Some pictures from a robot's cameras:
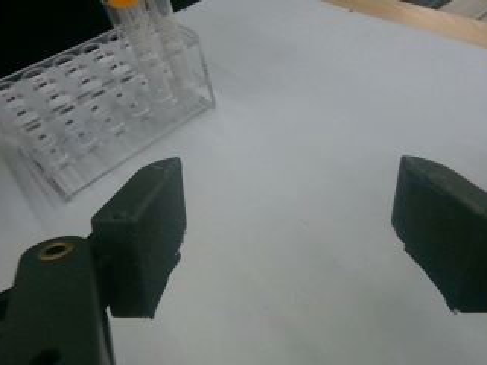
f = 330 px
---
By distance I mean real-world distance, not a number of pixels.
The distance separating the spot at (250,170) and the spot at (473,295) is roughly 200 mm.
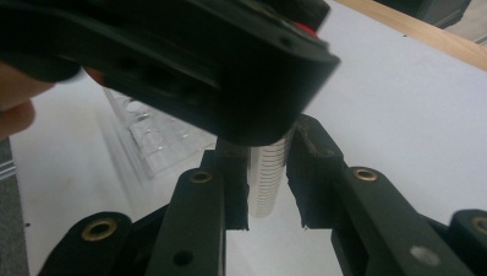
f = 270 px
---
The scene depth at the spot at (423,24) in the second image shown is 437 mm.
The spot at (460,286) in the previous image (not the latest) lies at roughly 71 mm from the camera.
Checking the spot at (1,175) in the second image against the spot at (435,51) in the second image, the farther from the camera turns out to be the spot at (1,175) in the second image.
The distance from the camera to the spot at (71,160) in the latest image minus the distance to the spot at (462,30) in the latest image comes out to -1437 mm.
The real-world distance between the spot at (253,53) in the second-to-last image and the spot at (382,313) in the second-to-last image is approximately 301 mm.
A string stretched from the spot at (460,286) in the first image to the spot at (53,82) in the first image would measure 280 mm.
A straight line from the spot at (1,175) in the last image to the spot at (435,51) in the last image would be 1395 mm long.
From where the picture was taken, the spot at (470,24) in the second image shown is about 1738 mm away.
